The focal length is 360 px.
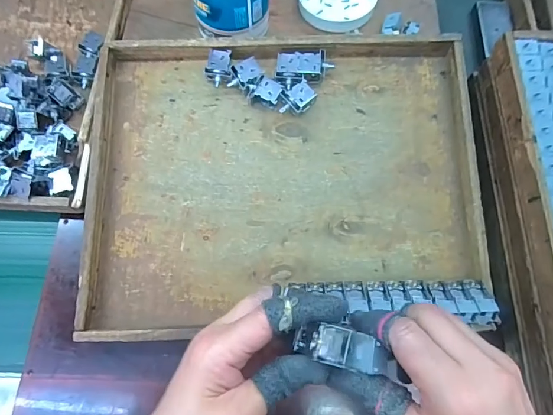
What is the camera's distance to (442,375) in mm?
193

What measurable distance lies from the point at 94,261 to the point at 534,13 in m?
0.729

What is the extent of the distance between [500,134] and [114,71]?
52.6 centimetres

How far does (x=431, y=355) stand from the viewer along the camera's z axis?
20.1cm

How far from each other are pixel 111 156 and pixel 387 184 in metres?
0.374

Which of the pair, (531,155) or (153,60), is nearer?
(531,155)

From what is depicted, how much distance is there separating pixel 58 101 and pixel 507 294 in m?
0.648

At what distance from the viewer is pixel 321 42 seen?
499 mm

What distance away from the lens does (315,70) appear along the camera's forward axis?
0.490m

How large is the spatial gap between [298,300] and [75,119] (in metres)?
0.473

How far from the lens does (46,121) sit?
0.527 metres

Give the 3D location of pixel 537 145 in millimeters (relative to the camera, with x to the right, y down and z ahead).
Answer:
(299, -71, 416)

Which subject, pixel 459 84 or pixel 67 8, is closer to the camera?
pixel 459 84

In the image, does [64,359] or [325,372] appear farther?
[64,359]

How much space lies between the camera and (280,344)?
0.867 ft

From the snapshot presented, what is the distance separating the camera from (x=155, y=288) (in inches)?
18.14

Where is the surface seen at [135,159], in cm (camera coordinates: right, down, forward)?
(-19.1, -6.4, 49.1)

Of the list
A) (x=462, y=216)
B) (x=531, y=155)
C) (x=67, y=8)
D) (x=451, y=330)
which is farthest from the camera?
(x=67, y=8)

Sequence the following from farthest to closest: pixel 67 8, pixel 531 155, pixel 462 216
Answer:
pixel 67 8, pixel 462 216, pixel 531 155

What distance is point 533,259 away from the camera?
408 mm

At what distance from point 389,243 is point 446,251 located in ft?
0.241

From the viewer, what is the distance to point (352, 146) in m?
0.497

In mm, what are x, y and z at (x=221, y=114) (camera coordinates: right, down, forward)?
(-76, -129, 505)
